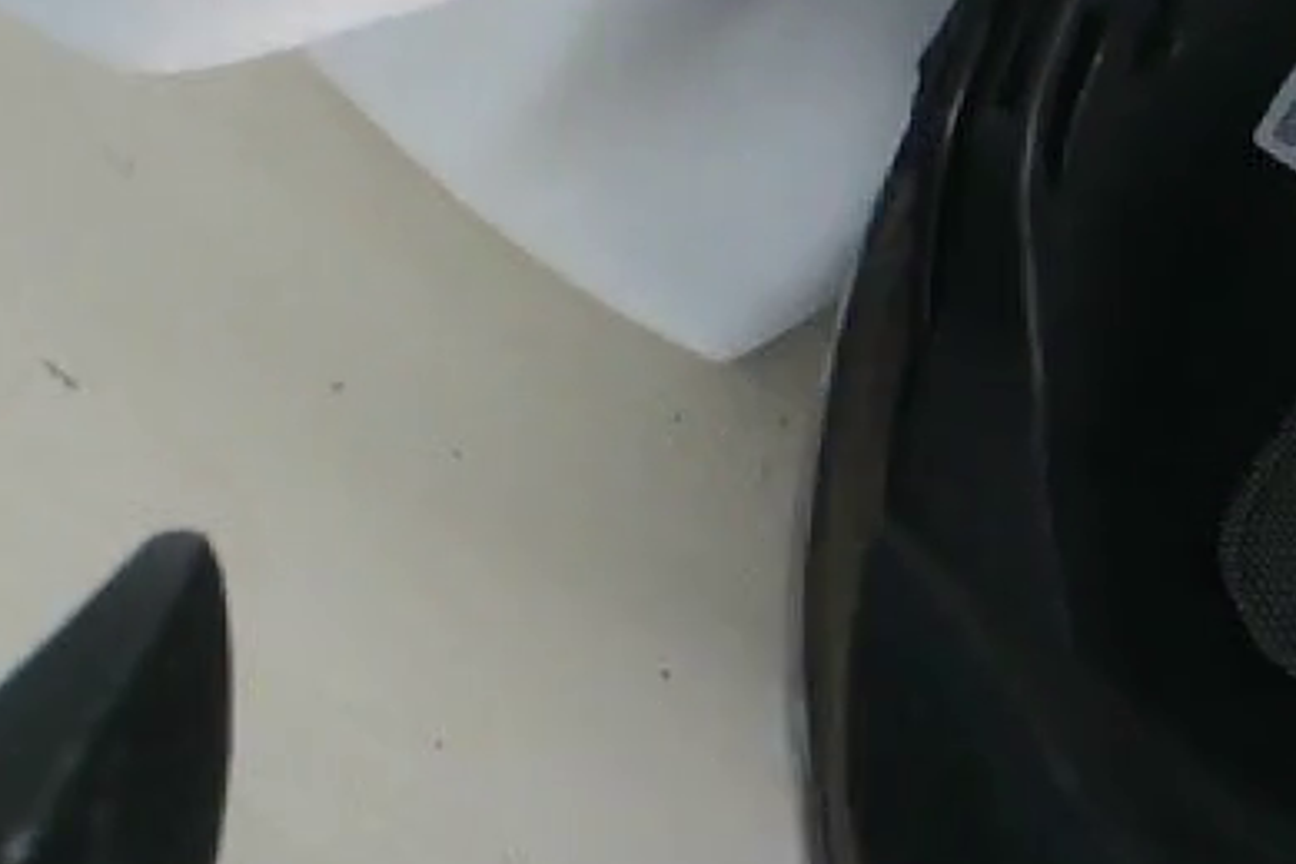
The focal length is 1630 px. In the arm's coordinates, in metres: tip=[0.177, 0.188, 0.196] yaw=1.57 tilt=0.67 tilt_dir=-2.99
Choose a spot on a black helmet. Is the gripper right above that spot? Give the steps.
Black helmet: pixel (1211, 573)
Spot straight below the gripper: (654, 692)
Gap right in the image ≈ 0.095 m
Gap up in the image ≈ 0.019 m
Image right, in the arm's axes = (cos(yaw), sin(yaw)) = (cos(1.57), sin(1.57)) = (0.001, 1.000)
Image up, in the arm's axes = (-sin(yaw), cos(yaw)) = (-1.000, 0.001)
Move = gap right · image right + gap up · image up = 0.095 · (0.001, 1.000) + 0.019 · (-1.000, 0.001) = (-0.019, 0.095) m
Goal = tip + move = (0.177, 0.188) + (-0.019, 0.095) = (0.158, 0.283) m
Length of the move = √((-0.019)² + 0.095²) = 0.097 m
Lined up (within 0.02 m)? 0.097 ≥ 0.02, so no
